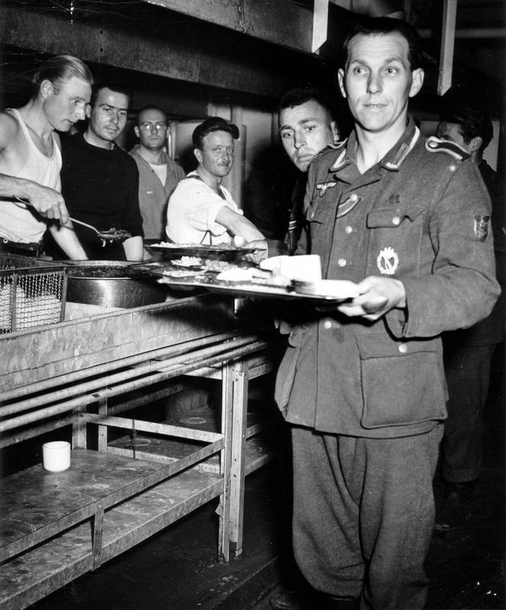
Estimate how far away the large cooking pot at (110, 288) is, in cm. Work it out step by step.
Endpoints: (67, 283), (165, 288)
Actual size ≈ 39.1 cm
Apparent size = √((165 − 67)² + (288 − 283)²) = 98 px
Focal length ≈ 600 px
Depth = focal length × actual size / apparent size = 600 × 39.1 / 98 = 239.4 cm
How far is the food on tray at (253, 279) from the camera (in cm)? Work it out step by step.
Endpoints: (217, 275), (290, 282)
Actual size ≈ 21.6 cm
Apparent size = √((290 − 217)² + (282 − 275)²) = 73 px
Depth = focal length × actual size / apparent size = 600 × 21.6 / 73 = 177.5 cm
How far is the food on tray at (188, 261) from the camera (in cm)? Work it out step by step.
Endpoints: (171, 261), (203, 261)
Actual size ≈ 14.3 cm
Apparent size = 203 − 171 = 32 px
Depth = focal length × actual size / apparent size = 600 × 14.3 / 32 = 268.1 cm
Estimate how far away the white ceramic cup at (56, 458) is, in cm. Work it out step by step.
Endpoints: (56, 440), (56, 473)
Actual size ≈ 13.9 cm
Apparent size = 473 − 440 = 33 px
Depth = focal length × actual size / apparent size = 600 × 13.9 / 33 = 252.7 cm
